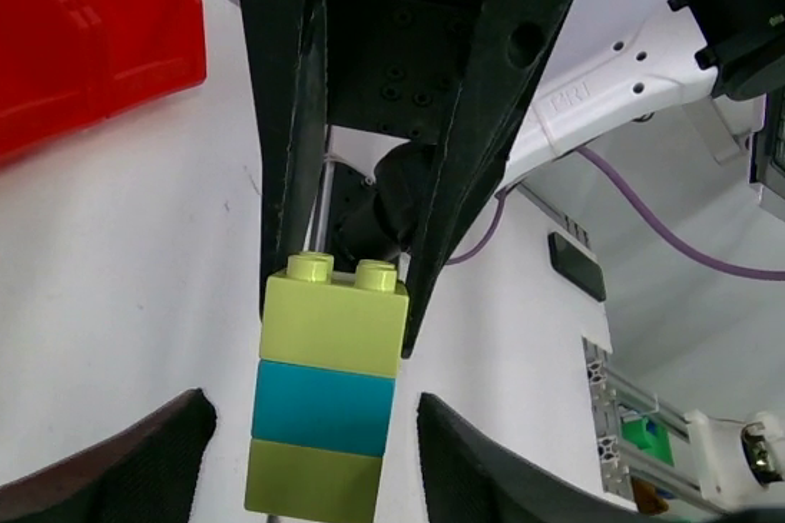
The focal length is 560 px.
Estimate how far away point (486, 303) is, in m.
0.72
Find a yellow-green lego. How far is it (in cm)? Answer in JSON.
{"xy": [331, 321], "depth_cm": 12.2}
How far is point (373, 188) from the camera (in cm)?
62.7
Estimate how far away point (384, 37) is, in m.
0.15
